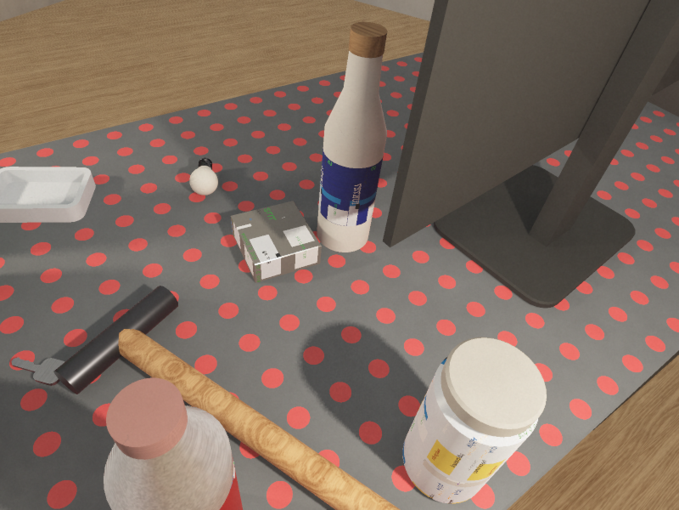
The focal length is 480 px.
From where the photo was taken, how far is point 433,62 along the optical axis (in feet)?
0.81

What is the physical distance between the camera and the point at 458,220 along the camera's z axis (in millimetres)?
572

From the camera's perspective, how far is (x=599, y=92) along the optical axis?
1.422ft

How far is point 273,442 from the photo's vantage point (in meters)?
0.35

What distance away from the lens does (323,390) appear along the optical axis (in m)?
0.41

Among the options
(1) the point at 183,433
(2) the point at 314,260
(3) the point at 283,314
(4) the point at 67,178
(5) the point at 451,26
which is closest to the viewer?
(1) the point at 183,433

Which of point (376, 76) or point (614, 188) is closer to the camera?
point (376, 76)

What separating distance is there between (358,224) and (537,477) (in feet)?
0.92

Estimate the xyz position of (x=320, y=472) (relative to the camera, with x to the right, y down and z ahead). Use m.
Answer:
(-0.014, 0.157, 0.343)

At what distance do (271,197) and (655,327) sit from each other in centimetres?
44.9

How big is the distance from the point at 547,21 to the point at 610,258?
36.3 centimetres

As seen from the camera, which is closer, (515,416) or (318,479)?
(515,416)

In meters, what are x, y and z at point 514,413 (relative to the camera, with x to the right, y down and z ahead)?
(0.100, 0.090, 0.270)

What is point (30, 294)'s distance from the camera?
1.498ft

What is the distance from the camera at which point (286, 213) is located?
1.724 feet

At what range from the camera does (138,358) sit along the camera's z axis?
1.302 feet

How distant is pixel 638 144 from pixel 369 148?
554 millimetres
